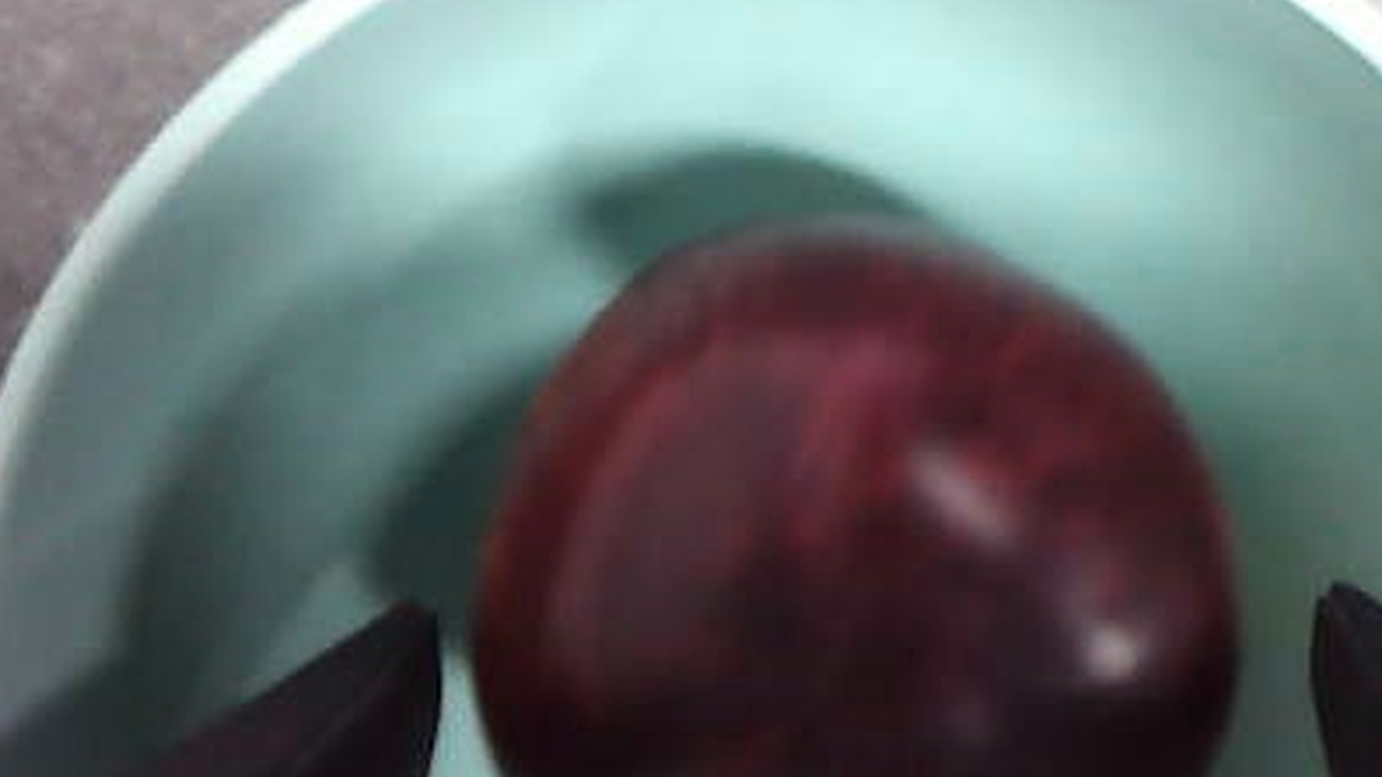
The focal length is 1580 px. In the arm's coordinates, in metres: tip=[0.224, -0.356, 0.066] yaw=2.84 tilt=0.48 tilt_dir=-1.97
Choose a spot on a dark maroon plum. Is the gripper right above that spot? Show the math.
Dark maroon plum: pixel (858, 470)
Where the gripper would land: (896, 640)
Error right in the image ≈ -0.003 m
Error up in the image ≈ 0.013 m
Image right, in the arm's axes = (cos(yaw), sin(yaw)) = (cos(2.84), sin(2.84)) = (-0.955, 0.297)
Image up, in the arm's axes = (-sin(yaw), cos(yaw)) = (-0.297, -0.955)
Move = error right × image right + error up × image up = -0.003 × (-0.955, 0.297) + 0.013 × (-0.297, -0.955) = (-0.001, -0.013) m
Target = tip + move = (0.224, -0.356) + (-0.001, -0.013) = (0.223, -0.369) m
Length of the move = √((-0.001)² + (-0.013)²) = 0.013 m
Lined up (within 0.02 m)? 0.013 < 0.02, so yes
